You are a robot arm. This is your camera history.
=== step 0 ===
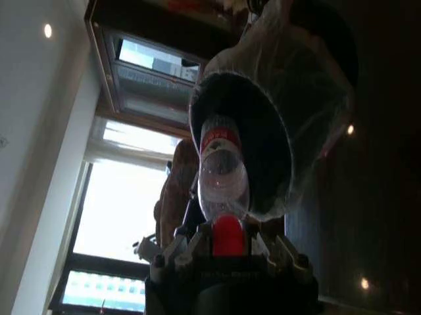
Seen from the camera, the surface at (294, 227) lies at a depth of 0.76 metres.
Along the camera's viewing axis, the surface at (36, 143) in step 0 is 2.47 metres out.
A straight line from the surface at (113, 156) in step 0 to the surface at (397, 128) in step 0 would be 3.92 metres long.
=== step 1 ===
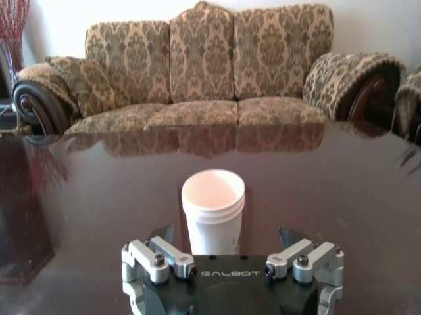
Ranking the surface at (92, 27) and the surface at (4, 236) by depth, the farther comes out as the surface at (92, 27).
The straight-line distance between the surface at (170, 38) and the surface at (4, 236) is 1.65 metres.
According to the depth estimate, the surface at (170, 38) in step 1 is 1.78 metres from the camera.
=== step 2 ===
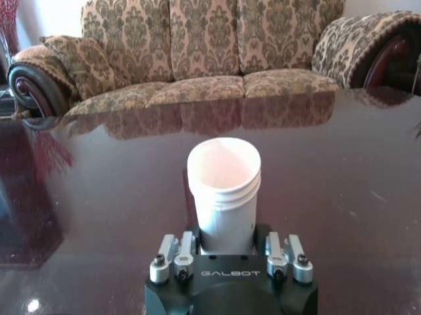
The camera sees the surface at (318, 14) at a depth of 1.51 metres.
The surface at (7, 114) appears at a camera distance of 1.47 metres.
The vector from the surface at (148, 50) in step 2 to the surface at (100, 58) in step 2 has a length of 0.35 metres.
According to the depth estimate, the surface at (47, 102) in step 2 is 1.30 metres from the camera.
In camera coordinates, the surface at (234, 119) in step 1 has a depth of 1.20 metres.
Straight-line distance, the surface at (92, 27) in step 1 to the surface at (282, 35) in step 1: 1.57 metres.
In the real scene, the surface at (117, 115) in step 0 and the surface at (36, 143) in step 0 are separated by 1.44 metres, point to point.
